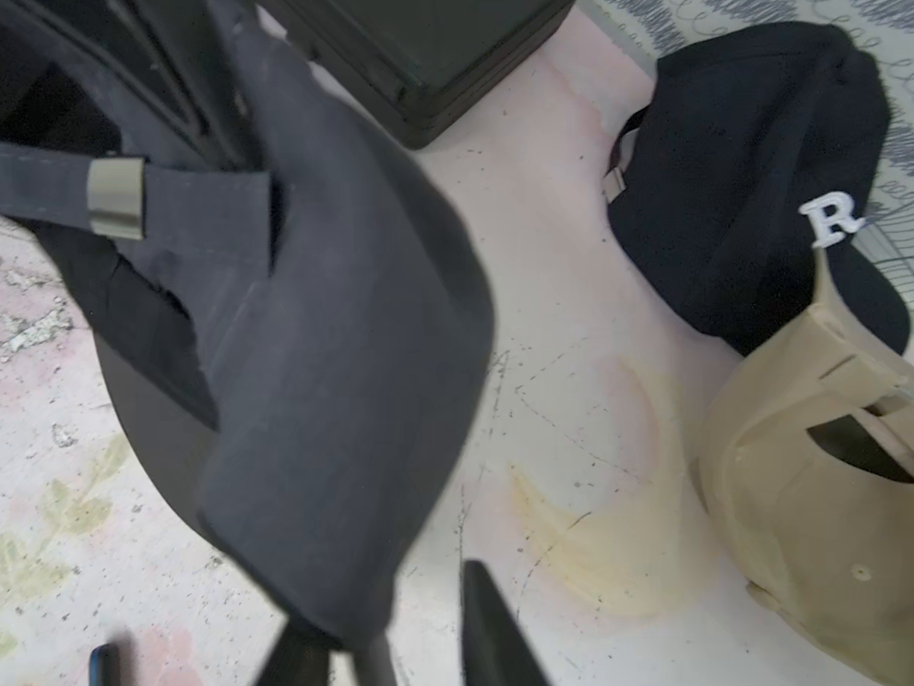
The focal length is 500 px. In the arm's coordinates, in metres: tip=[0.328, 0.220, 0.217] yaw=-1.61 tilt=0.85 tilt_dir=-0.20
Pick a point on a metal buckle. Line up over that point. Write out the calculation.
Metal buckle: pixel (115, 198)
Going straight down, the gripper lands at: (394, 595)
Gap right in the image ≈ -0.060 m
Gap up in the image ≈ 0.068 m
Image right, in the arm's axes = (cos(yaw), sin(yaw)) = (cos(-1.61), sin(-1.61)) = (-0.039, -0.999)
Image up, in the arm's axes = (-sin(yaw), cos(yaw)) = (0.999, -0.039)
Move = gap right * image right + gap up * image up = -0.060 * (-0.039, -0.999) + 0.068 * (0.999, -0.039) = (0.070, 0.057) m
Target = tip + move = (0.328, 0.220) + (0.070, 0.057) = (0.398, 0.277) m
Length of the move = sqrt(0.070^2 + 0.057^2) = 0.090 m
Already lined up (within 0.02 m)? 0.090 >= 0.02, so no
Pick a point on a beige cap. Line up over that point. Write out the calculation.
Beige cap: pixel (882, 569)
Going straight down, the gripper lands at: (394, 595)
Gap right in the image ≈ 0.317 m
Gap up in the image ≈ -0.009 m, after correcting for the viewing angle (in raw pixels, the point is above the landing spot)
Image right, in the arm's axes = (cos(yaw), sin(yaw)) = (cos(-1.61), sin(-1.61)) = (-0.039, -0.999)
Image up, in the arm's axes = (-sin(yaw), cos(yaw)) = (0.999, -0.039)
Move = gap right * image right + gap up * image up = 0.317 * (-0.039, -0.999) + (-0.009) * (0.999, -0.039) = (-0.021, -0.316) m
Target = tip + move = (0.328, 0.220) + (-0.021, -0.316) = (0.307, -0.096) m
Length of the move = sqrt((-0.021)^2 + (-0.316)^2) = 0.317 m
Already lined up (within 0.02 m)? 0.317 >= 0.02, so no
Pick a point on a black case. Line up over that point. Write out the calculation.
Black case: pixel (417, 4)
Going straight down, the gripper lands at: (394, 595)
Gap right in the image ≈ 0.037 m
Gap up in the image ≈ 0.309 m
Image right, in the arm's axes = (cos(yaw), sin(yaw)) = (cos(-1.61), sin(-1.61)) = (-0.039, -0.999)
Image up, in the arm's axes = (-sin(yaw), cos(yaw)) = (0.999, -0.039)
Move = gap right * image right + gap up * image up = 0.037 * (-0.039, -0.999) + 0.309 * (0.999, -0.039) = (0.307, -0.049) m
Target = tip + move = (0.328, 0.220) + (0.307, -0.049) = (0.635, 0.171) m
Length of the move = sqrt(0.307^2 + (-0.049)^2) = 0.311 m
Already lined up (within 0.02 m)? 0.311 >= 0.02, so no
